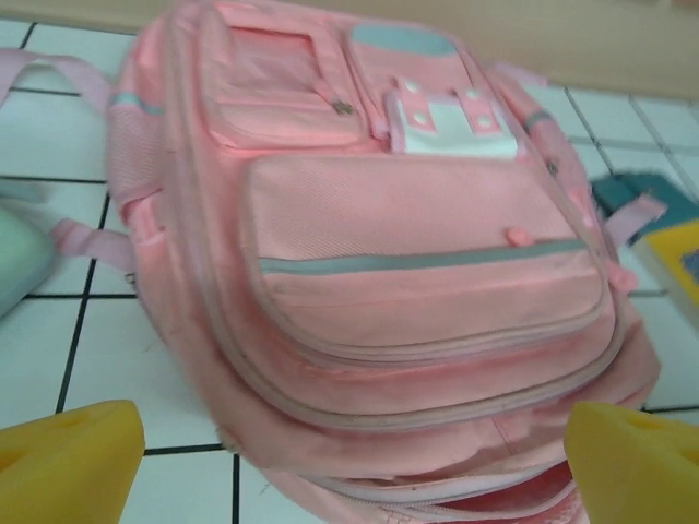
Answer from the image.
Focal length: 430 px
**Tell me whether pixel (233, 356) is closer to the camera than pixel (46, 362).**
yes

**How far off is pixel (351, 194) from whoever took this picture?**
27.4 cm

**Is pixel (333, 395) less than 10 cm out from the lens?**
no

**For this image, determine the depth of pixel (301, 35).**
36.3 cm

**in the picture how much farther away pixel (390, 64) is than pixel (194, 433)**
12.7 cm

**how far pixel (390, 64) from pixel (46, 362)**
34.4 cm

